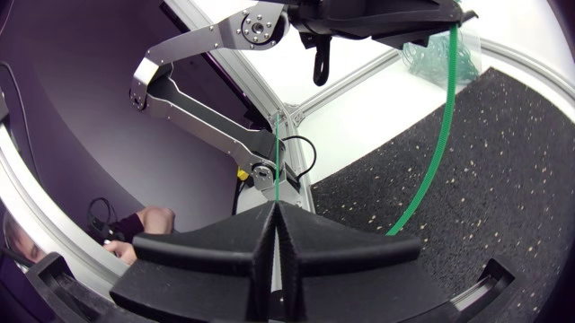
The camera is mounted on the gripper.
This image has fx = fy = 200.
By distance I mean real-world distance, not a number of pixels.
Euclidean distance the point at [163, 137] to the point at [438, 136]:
65.3 inches
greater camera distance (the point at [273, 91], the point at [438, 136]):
the point at [273, 91]
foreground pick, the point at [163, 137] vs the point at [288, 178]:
the point at [288, 178]
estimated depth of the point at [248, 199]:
22.4 inches
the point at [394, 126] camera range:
16.3 inches
